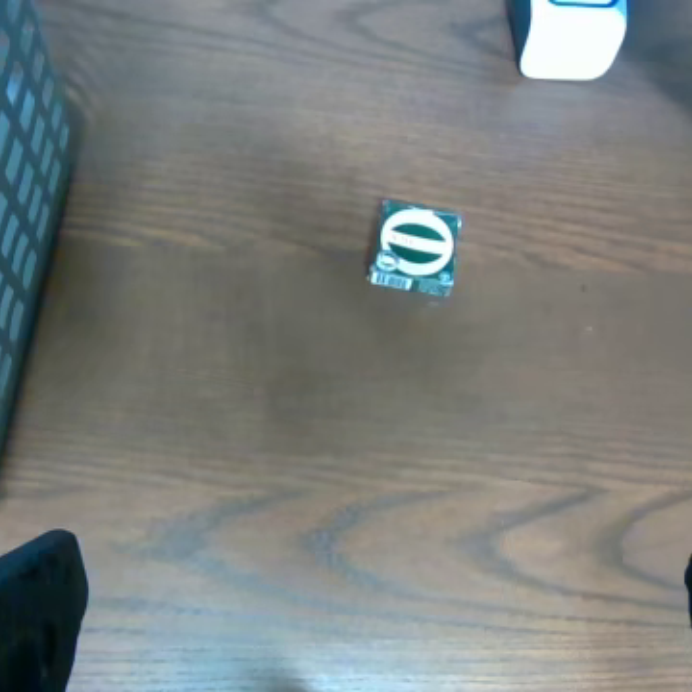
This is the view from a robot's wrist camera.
1. how wide would u say the teal packet at <412, 266> is
A: 97 millimetres
B: 155 millimetres
C: 61 millimetres
C
2. Give me the range from the camera to the teal packet at <412, 266>.
A: 476 millimetres
B: 676 millimetres
A
